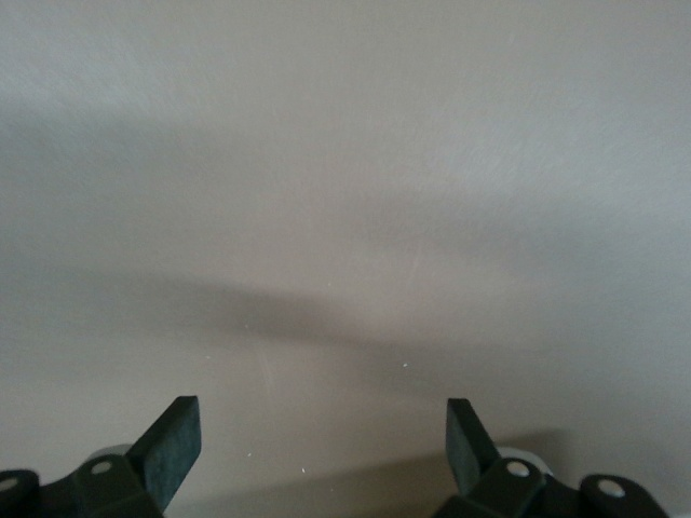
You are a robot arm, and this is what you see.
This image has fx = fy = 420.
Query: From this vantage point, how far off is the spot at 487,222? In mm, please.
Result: 231
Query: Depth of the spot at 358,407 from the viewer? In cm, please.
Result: 25.4
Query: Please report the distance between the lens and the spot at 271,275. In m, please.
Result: 0.231
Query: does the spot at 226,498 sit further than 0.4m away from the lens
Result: Nope
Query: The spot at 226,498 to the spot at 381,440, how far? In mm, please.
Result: 106
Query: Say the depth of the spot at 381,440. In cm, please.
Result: 26.1
